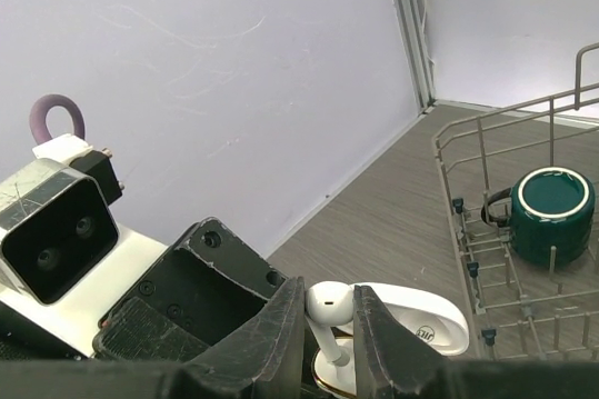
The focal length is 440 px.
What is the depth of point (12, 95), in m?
0.49
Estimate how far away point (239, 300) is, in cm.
19.1
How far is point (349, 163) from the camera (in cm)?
87.9
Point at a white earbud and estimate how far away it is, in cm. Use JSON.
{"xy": [328, 298], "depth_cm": 14.5}
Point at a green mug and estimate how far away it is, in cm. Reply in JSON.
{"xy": [552, 200], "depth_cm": 45.6}
